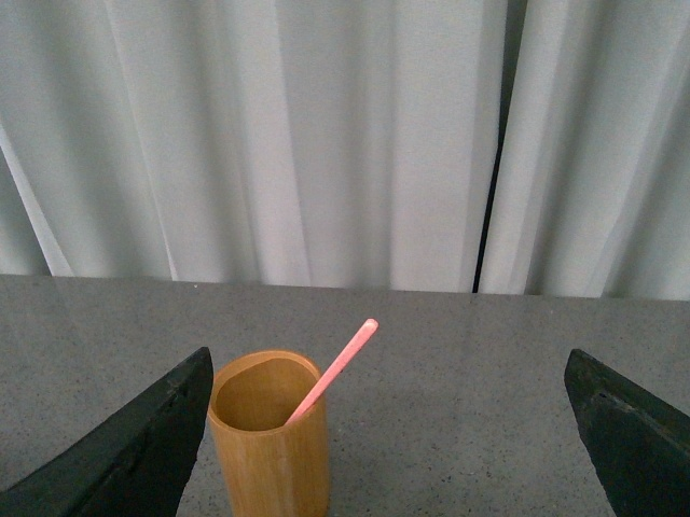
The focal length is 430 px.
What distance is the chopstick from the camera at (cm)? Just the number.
25.6
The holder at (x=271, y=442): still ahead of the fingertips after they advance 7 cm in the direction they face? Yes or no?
yes
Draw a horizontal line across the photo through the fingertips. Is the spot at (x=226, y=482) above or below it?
below
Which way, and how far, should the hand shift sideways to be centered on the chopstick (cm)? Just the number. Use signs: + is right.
-1.4
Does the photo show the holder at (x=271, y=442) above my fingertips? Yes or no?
no
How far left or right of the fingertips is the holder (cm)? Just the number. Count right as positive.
-5.5
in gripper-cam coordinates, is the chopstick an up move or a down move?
down
